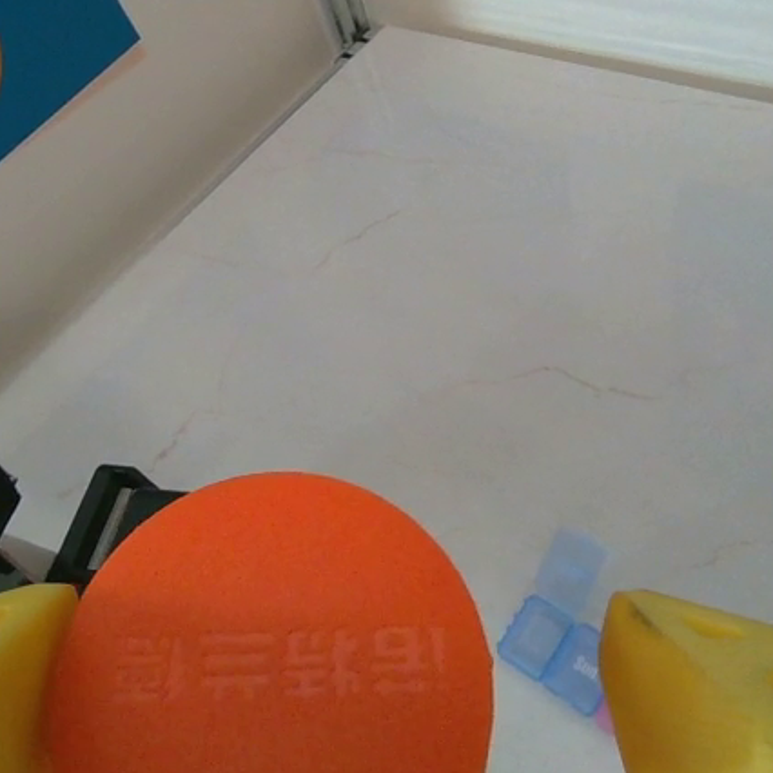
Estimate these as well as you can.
### Would an on-camera flash light the cap near 267,650 more strongly than the pill-organiser strip near 550,630? Answer in JSON.
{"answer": "yes"}

### Suppose a gust pushed the cap near 267,650 leftward in the camera's view. Would that bring it nearer to the pill-organiser strip near 550,630 side to side? Answer in JSON.
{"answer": "no"}

### In the camera's view, would moving the gripper a little to the left bring it sideways nearer to the pill-organiser strip near 550,630? Answer in JSON.
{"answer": "no"}

